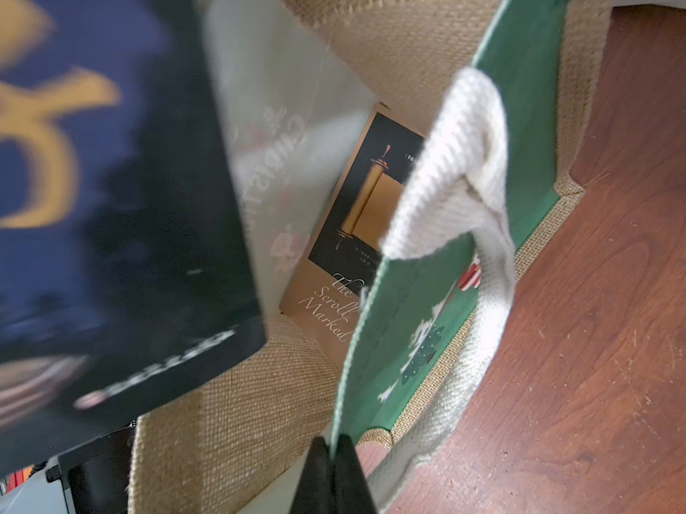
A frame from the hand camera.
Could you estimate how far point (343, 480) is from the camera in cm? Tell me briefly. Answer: Looks like 7.4 cm.
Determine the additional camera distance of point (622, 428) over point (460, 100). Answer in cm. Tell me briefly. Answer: Around 16.3 cm, I think.
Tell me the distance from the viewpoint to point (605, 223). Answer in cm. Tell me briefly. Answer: Its depth is about 24.0 cm.
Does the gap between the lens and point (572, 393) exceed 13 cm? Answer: yep
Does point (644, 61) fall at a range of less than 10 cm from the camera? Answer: nope
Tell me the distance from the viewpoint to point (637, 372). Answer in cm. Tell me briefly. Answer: Around 22.5 cm.
